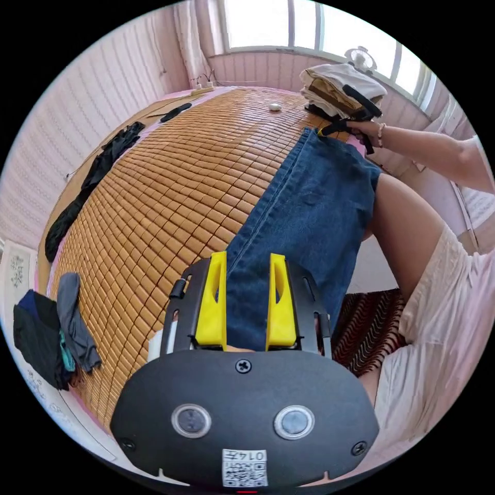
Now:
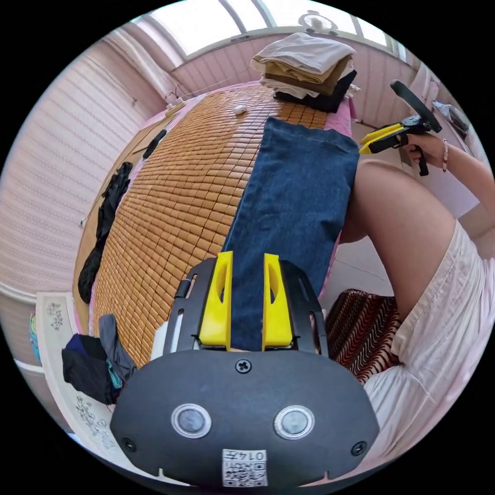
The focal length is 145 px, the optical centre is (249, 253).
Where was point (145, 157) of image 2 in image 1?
[162, 121]
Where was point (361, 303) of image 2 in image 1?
[356, 300]
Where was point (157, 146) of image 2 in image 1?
[179, 114]
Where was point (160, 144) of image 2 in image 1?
[183, 113]
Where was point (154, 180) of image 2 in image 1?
[173, 138]
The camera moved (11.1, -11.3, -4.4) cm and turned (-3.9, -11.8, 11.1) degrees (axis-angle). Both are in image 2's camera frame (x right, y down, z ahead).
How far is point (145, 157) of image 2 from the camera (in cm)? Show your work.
Match in image 1: (162, 121)
Lens distortion: too large to triangulate
Estimated depth ~ 62.6 cm
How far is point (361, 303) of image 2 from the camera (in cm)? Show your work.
Match in image 1: (356, 300)
Lens distortion: too large to triangulate
Estimated depth ~ 39.5 cm
